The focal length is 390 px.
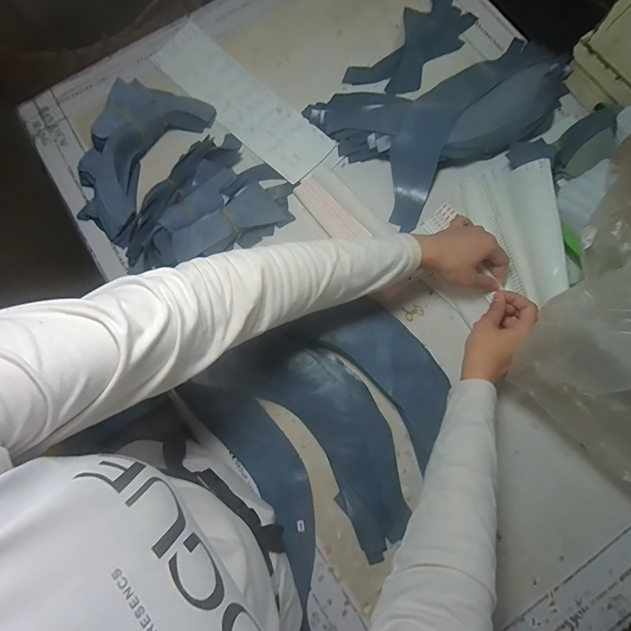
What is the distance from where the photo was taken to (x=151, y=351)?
259 millimetres

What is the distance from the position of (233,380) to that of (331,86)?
1.498ft

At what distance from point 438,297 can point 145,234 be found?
0.396 m

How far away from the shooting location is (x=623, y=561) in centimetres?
44.3

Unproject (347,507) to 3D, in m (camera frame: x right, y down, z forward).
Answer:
(0.037, 0.227, 0.461)

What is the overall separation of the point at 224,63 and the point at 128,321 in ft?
1.746

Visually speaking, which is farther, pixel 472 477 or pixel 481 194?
pixel 481 194

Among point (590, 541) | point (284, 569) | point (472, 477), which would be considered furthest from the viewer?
point (590, 541)

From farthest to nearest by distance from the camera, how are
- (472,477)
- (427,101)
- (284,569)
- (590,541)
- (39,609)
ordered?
(427,101) > (590,541) > (284,569) > (472,477) > (39,609)

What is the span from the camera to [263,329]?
35.0cm

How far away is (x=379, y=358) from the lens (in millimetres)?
474

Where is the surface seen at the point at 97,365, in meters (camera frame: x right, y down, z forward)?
(-0.127, 0.029, 0.227)

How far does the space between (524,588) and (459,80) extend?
64.7 cm

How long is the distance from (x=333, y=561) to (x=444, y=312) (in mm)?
330

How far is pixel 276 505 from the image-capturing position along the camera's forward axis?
45.7 cm

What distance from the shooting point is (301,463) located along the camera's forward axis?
18.69 inches

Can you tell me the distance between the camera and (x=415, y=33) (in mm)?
606

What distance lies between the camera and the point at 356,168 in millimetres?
563

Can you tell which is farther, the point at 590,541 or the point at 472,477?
the point at 590,541

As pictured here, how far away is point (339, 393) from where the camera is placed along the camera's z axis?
0.481 metres

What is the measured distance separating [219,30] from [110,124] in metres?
0.244

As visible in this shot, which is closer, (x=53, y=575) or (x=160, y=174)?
(x=53, y=575)

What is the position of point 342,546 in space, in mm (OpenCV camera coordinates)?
(31, 267, 453)
